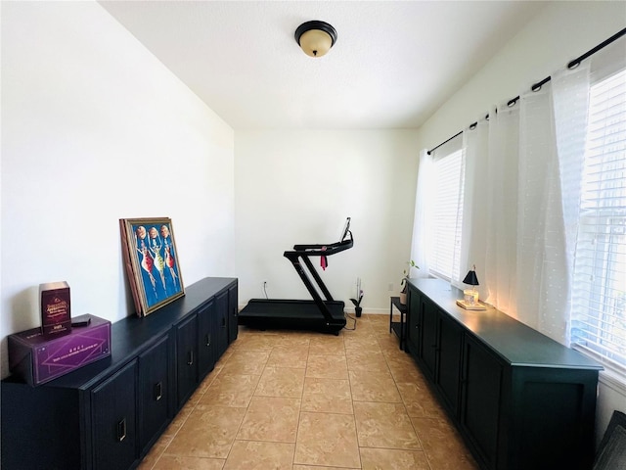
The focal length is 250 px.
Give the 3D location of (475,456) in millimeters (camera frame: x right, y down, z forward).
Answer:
(977, 1329, 1499)

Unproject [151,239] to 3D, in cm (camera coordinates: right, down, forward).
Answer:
(-138, 4, 213)

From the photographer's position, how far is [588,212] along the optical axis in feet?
4.31

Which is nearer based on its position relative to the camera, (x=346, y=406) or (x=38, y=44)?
(x=38, y=44)

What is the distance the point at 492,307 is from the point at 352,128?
3.04m

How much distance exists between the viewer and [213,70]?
93.8 inches

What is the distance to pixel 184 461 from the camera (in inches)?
61.4

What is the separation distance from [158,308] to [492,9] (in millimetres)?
3230

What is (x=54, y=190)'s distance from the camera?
1.38m

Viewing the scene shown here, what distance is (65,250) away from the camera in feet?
4.77

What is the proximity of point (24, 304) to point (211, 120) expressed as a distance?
109 inches

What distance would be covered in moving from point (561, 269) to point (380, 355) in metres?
1.96

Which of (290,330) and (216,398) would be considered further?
(290,330)

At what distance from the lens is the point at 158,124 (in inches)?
88.9

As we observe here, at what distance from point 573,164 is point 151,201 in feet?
9.64

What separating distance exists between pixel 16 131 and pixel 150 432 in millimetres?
1819

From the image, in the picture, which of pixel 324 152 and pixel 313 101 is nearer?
pixel 313 101

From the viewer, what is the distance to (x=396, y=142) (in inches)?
155

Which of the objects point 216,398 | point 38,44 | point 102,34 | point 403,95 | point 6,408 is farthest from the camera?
point 403,95

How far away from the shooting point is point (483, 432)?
1.44m

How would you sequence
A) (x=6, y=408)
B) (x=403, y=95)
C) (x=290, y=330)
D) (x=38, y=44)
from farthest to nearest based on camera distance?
(x=290, y=330) → (x=403, y=95) → (x=38, y=44) → (x=6, y=408)

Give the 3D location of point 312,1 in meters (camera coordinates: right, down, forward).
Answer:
(0.00, -1.48, 1.59)

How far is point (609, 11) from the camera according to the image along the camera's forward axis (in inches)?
48.4
